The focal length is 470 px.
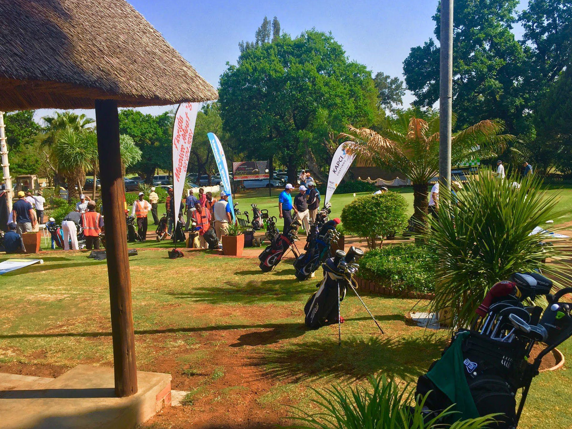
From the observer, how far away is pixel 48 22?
14.7 ft

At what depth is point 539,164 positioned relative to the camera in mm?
33387

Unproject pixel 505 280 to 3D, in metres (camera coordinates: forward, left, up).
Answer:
(4.88, -2.31, -0.69)

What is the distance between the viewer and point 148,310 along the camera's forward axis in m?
7.93

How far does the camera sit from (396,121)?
13113mm

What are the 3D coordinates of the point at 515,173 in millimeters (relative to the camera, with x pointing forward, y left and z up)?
(5429, -2694, 486)

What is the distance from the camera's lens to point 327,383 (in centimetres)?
490

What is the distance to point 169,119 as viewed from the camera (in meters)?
61.8

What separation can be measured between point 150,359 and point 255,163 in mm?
37402

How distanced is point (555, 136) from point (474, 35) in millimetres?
11548

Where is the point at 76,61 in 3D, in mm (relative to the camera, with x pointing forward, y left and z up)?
(4210, 1890, 1381)

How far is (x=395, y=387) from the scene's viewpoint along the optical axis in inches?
123

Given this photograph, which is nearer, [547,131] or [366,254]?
[366,254]

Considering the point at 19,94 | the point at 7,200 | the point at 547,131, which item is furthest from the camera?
the point at 547,131

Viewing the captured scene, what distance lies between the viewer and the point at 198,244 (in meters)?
14.7

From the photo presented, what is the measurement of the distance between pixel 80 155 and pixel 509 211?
2989 cm

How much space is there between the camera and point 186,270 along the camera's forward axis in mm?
11256

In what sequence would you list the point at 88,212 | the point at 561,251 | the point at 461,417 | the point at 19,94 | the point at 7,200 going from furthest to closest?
the point at 7,200 → the point at 88,212 → the point at 19,94 → the point at 561,251 → the point at 461,417

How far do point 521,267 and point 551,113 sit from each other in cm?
3203

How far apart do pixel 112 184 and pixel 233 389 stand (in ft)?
7.97

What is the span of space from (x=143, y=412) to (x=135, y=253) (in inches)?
394

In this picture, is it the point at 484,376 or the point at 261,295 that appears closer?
the point at 484,376

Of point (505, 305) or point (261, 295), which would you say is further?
point (261, 295)
